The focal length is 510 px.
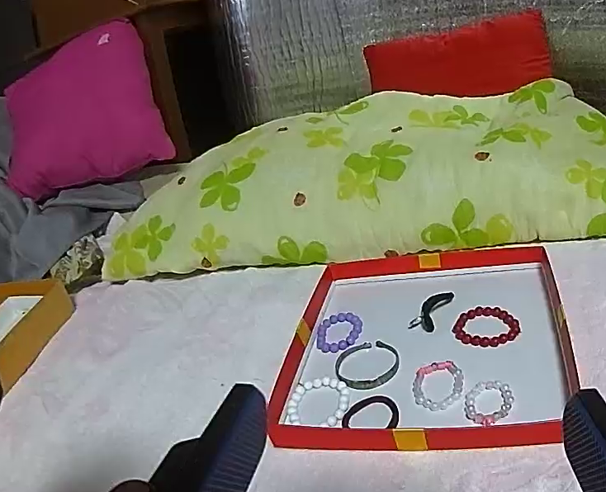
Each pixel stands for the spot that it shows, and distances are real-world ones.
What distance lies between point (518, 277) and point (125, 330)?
20.48 inches

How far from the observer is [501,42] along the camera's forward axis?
3.191ft

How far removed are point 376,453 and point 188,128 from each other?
1.022 metres

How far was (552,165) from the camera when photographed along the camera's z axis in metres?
0.595

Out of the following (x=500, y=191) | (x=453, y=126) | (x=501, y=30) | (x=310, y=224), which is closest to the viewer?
(x=500, y=191)

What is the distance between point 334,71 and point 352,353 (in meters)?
0.872

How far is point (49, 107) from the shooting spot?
0.998m

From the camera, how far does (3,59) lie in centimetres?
377.2

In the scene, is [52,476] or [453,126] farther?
[453,126]

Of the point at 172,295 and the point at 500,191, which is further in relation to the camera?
the point at 172,295

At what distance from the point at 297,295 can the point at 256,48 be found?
2.683 feet

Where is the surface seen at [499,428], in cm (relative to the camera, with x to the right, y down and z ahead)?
(14.5, 14.0, 34.7)

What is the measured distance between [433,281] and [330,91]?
2.546 ft

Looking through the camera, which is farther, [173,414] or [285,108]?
[285,108]

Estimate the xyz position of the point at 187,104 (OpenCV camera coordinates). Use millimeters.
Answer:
(-299, -350, 1225)

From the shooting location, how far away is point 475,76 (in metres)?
1.001

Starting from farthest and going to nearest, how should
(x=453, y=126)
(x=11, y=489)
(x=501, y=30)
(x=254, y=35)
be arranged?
(x=254, y=35), (x=501, y=30), (x=453, y=126), (x=11, y=489)

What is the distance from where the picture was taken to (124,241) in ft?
2.680

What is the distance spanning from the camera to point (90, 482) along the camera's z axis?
0.435 metres

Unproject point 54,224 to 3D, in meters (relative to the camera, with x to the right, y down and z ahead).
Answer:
(-0.479, -0.041, 0.887)

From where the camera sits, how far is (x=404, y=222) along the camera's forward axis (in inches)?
25.47

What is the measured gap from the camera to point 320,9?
112.5cm

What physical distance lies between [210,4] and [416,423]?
116.6 centimetres
